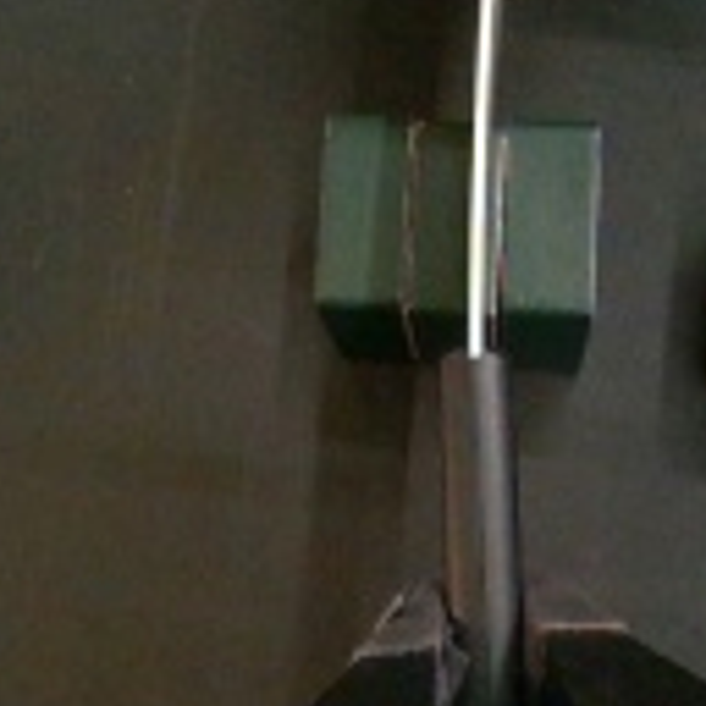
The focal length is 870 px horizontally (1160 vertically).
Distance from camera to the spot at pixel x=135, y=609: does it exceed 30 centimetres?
Nope.

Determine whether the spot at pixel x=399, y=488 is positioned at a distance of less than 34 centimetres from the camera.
Yep.

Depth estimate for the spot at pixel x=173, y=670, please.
22.1 centimetres.

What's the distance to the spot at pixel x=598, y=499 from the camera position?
21.1 centimetres.

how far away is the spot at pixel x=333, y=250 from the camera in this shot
19.9 centimetres.

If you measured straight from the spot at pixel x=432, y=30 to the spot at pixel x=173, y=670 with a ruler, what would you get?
15.0 centimetres.

